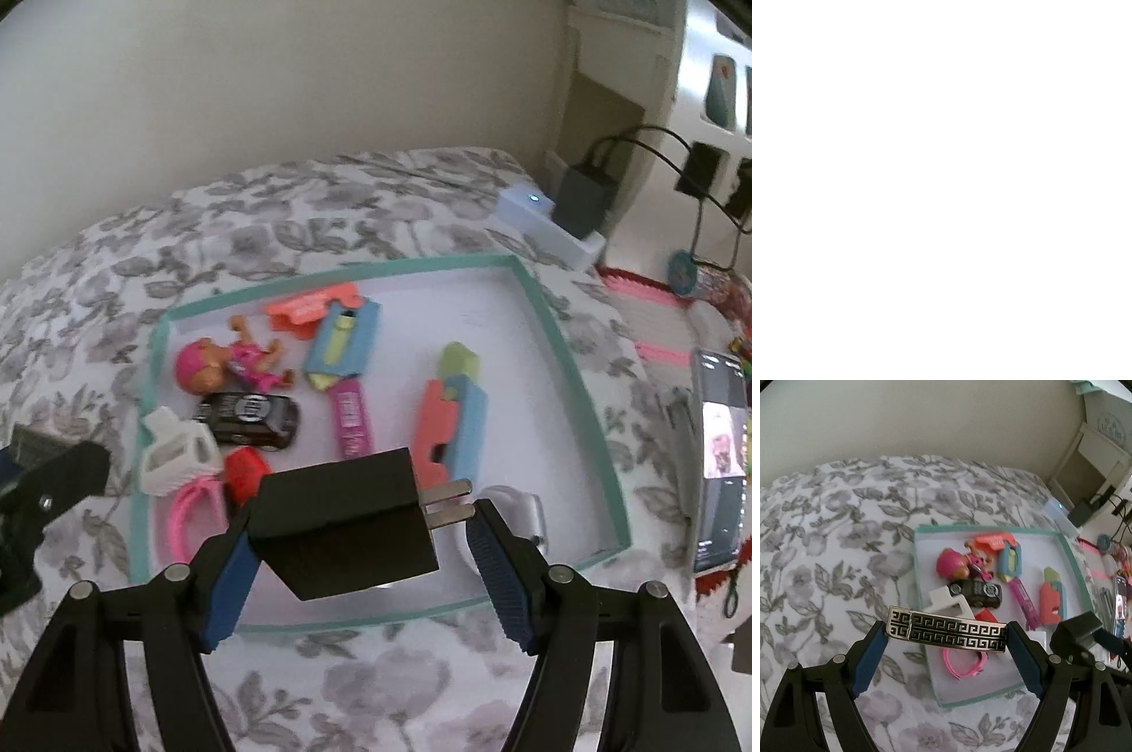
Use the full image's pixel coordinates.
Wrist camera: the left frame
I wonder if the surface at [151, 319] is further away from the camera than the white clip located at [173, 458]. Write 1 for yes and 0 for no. 1
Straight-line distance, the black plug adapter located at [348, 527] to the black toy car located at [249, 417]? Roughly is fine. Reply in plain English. Straight-line distance, the black plug adapter located at [348, 527] to the black toy car located at [249, 417]: 0.13 metres.
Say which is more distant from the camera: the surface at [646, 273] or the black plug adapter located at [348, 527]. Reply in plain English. Looking at the surface at [646, 273] and the black plug adapter located at [348, 527], the one further back is the surface at [646, 273].
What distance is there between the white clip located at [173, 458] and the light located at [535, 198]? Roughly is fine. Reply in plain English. Straight-line distance, the white clip located at [173, 458] to the light located at [535, 198]: 0.39 metres.
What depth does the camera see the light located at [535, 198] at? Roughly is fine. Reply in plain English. The camera sees the light located at [535, 198] at a depth of 0.31 metres.
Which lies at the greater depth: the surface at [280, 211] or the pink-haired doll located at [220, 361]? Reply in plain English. Of the surface at [280, 211] and the pink-haired doll located at [220, 361], the camera is farther from the surface at [280, 211].
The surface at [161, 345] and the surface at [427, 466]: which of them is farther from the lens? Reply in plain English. Depth comparison of the surface at [161, 345] and the surface at [427, 466]: the farther is the surface at [161, 345].
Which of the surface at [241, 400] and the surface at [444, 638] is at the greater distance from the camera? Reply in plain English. Ranking the surface at [241, 400] and the surface at [444, 638] by depth, the farther comes out as the surface at [241, 400].
